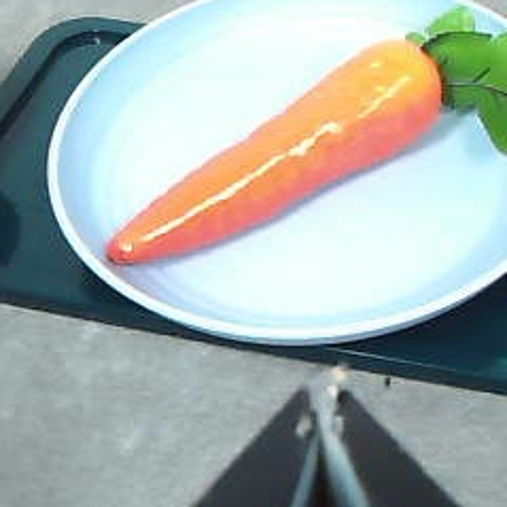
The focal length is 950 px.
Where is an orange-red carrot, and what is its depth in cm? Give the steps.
Position in the image: (376, 105)
Opposite edges: (161, 258), (433, 63)
Size in the image = √((433 - 161)² + (258 - 63)²) = 335 px
Real size ≈ 12.2 cm
Depth = focal length × real size / size in the image = 950 × 12.2 / 335 = 34.6 cm
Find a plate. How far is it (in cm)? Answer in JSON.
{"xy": [399, 242], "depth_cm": 34.3}
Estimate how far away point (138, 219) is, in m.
0.331
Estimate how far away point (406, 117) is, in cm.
35.0
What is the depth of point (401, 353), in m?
0.313
